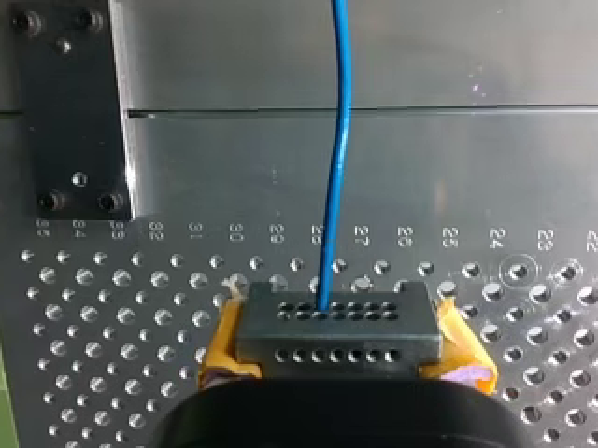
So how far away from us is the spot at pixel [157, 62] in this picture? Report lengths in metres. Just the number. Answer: 0.258
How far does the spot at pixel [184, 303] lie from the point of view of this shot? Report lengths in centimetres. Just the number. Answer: 28.4
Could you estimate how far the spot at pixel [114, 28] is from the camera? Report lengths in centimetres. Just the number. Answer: 25.5
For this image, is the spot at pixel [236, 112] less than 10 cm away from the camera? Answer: No
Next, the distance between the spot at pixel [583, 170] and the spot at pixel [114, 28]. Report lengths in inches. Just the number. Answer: 8.3
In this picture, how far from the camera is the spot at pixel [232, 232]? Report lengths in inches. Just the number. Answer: 10.6
